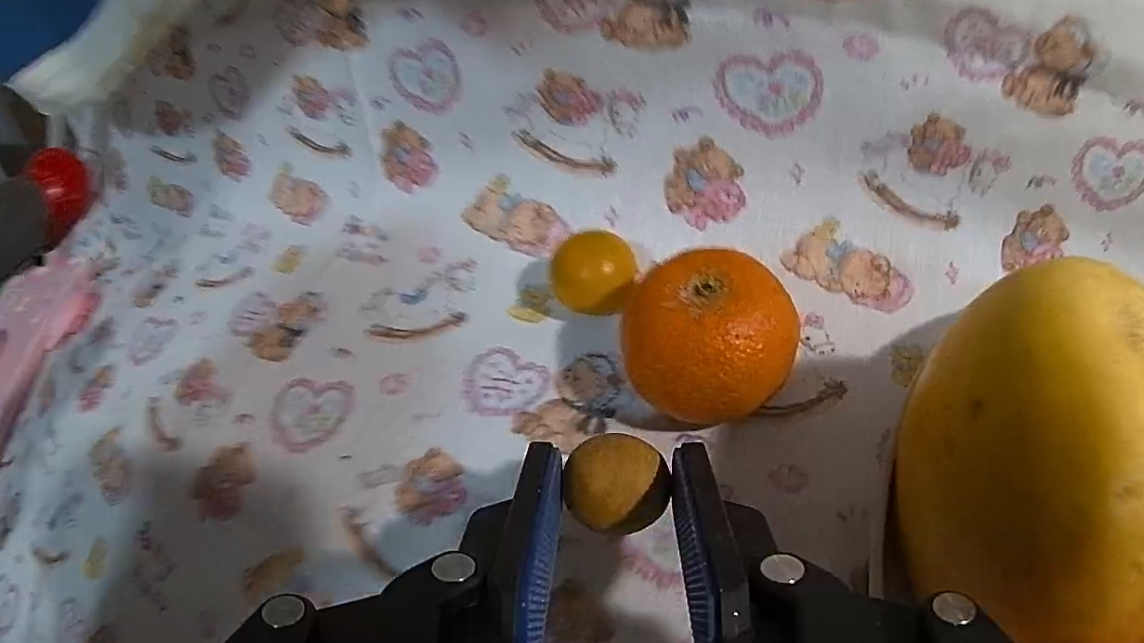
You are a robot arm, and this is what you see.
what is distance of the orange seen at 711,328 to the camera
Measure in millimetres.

About 141 mm

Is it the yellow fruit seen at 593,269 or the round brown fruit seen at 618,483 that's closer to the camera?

The round brown fruit

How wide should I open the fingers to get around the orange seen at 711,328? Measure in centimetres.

About 4.8 cm

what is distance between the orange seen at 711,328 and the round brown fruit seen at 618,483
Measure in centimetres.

About 4.6 cm

